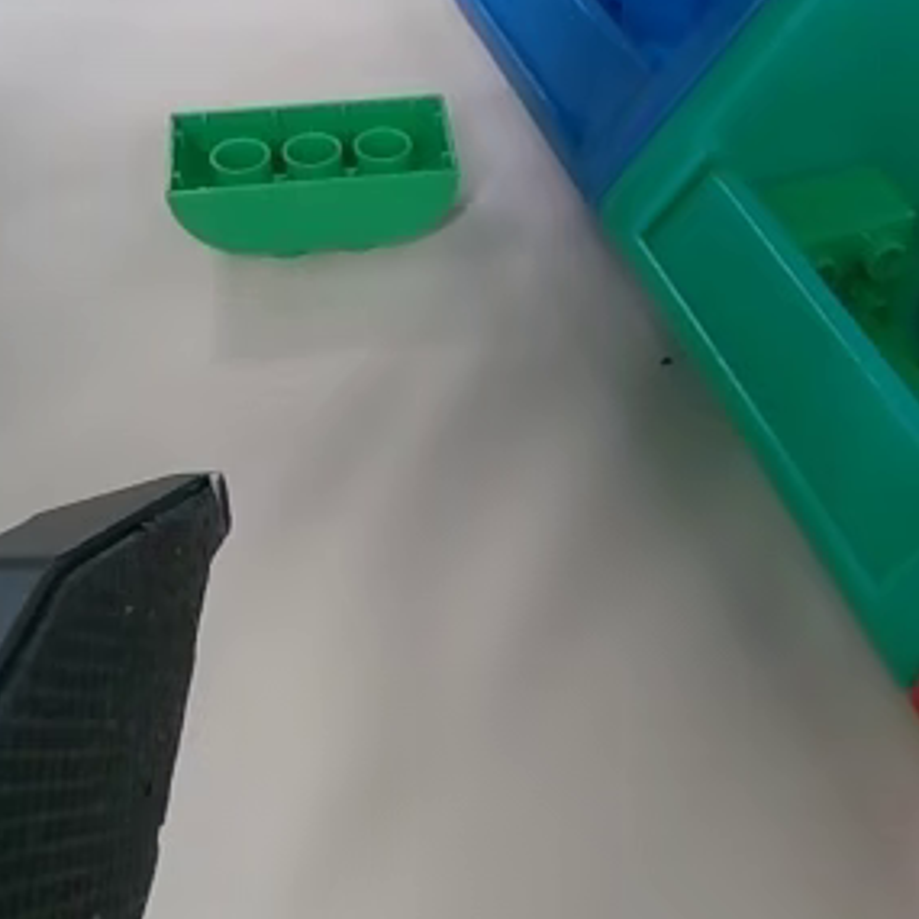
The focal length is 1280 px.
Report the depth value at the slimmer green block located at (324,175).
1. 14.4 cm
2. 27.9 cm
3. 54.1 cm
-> 2. 27.9 cm
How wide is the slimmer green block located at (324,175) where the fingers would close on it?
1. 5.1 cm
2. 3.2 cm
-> 2. 3.2 cm
